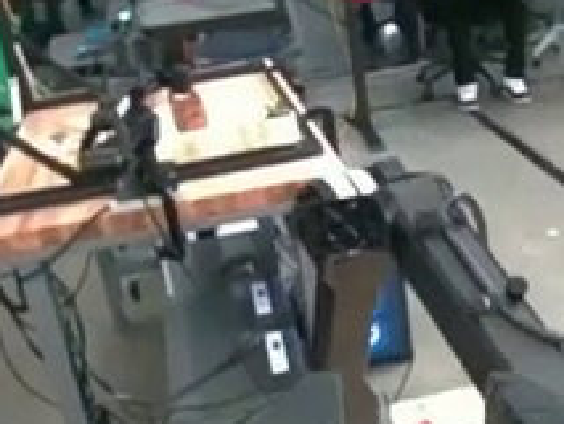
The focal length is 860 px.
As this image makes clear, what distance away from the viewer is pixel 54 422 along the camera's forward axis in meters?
2.216

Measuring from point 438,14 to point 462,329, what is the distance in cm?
462.6

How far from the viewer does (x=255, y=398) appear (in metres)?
2.164

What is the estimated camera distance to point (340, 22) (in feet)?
15.120

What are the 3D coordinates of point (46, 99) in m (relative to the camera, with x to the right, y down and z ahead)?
(-0.717, -0.341, 2.739)

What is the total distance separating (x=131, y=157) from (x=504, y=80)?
372.9 centimetres

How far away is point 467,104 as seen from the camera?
508.8cm

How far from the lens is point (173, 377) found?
225.3 cm

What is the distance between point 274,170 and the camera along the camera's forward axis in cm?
181.2

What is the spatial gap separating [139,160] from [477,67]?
144.37 inches

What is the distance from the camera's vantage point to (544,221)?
134.79 inches

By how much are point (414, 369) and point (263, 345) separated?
477 mm

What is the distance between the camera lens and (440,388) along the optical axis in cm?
238.6

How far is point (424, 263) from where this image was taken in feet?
1.686

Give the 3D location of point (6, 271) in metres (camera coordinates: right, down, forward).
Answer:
(-0.567, 0.127, 1.832)

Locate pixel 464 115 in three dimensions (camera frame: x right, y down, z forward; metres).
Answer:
(1.055, -0.551, 4.939)

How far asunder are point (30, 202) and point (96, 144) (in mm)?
190
